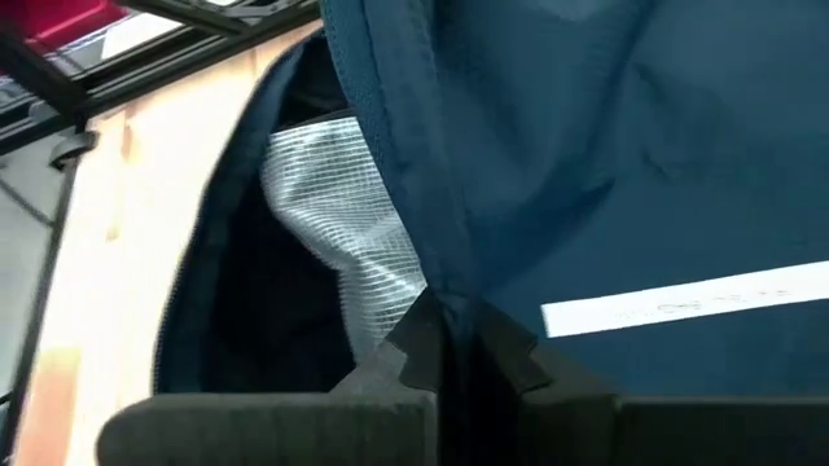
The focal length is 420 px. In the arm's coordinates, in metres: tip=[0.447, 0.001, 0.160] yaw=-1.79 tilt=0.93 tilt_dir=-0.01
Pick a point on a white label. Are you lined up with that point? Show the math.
White label: pixel (775, 286)
Where the gripper would land if lowered straight down: (451, 306)
Error right in the image ≈ 0.112 m
Error up in the image ≈ 0.025 m
Image right, in the arm's axes = (cos(yaw), sin(yaw)) = (cos(-1.79), sin(-1.79)) = (-0.217, -0.976)
Image up, in the arm's axes = (-sin(yaw), cos(yaw)) = (0.976, -0.217)
Move = error right · image right + error up · image up = 0.112 · (-0.217, -0.976) + 0.025 · (0.976, -0.217) = (0.000, -0.115) m
Target = tip + move = (0.447, 0.001) + (0.000, -0.115) = (0.447, -0.114) m
Distance to move = √(0.000² + (-0.115)²) = 0.115 m
Lined up (within 0.02 m)? 0.115 ≥ 0.02, so no
